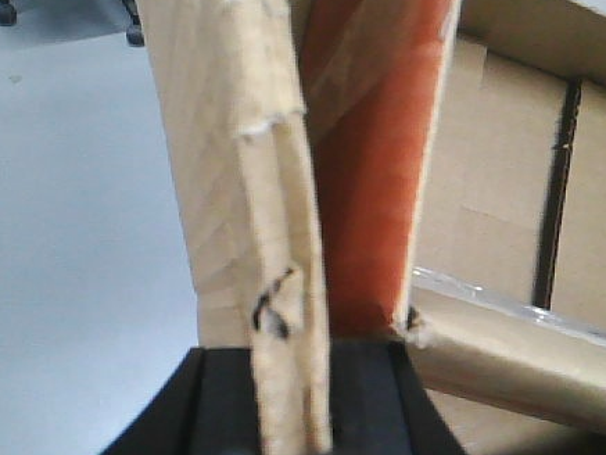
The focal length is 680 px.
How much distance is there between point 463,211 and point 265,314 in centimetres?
23.1

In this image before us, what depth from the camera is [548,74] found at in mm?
341

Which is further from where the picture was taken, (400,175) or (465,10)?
(465,10)

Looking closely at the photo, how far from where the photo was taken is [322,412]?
0.092 metres

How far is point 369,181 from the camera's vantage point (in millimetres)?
139

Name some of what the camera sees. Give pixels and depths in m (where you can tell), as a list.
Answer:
- cardboard box (225,99): 0.096 m
- grey floor (22,237)

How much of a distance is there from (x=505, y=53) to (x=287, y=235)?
27.5cm

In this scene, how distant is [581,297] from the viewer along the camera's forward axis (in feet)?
1.023

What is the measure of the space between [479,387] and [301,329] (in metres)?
0.100

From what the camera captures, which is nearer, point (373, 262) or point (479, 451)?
point (373, 262)

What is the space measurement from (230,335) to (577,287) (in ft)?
0.780

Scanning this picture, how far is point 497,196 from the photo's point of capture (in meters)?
0.314

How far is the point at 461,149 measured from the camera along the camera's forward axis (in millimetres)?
314

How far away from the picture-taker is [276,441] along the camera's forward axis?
8.8 cm

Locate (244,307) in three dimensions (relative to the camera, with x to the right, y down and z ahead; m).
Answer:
(-0.009, 0.012, 0.101)

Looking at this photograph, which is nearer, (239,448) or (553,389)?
(239,448)

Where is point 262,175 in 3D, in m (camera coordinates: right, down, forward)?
(-0.006, -0.007, 0.094)

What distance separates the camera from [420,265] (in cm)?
29.5
